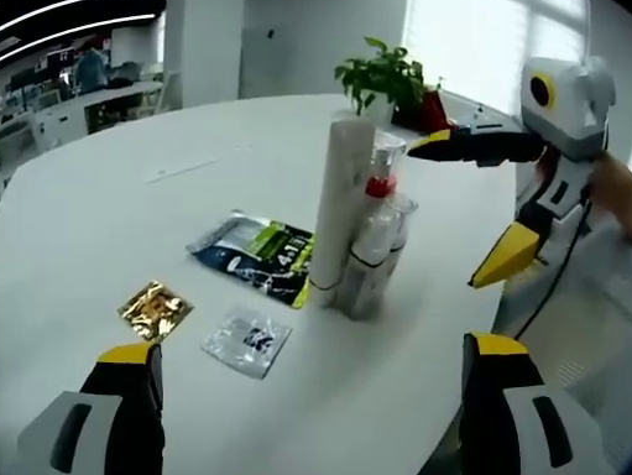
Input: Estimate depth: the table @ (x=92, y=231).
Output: The table @ (x=92, y=231) lies at roughly 0.295 m from the camera.
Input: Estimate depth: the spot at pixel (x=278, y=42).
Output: The spot at pixel (x=278, y=42) lies at roughly 2.550 m from the camera.
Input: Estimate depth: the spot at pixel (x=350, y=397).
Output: The spot at pixel (x=350, y=397) lies at roughly 0.197 m from the camera.
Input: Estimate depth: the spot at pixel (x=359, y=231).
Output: The spot at pixel (x=359, y=231) lies at roughly 0.209 m from the camera.
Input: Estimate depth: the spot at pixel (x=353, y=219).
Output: The spot at pixel (x=353, y=219) lies at roughly 0.207 m from the camera.
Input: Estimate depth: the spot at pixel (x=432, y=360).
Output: The spot at pixel (x=432, y=360) lies at roughly 0.228 m from the camera.
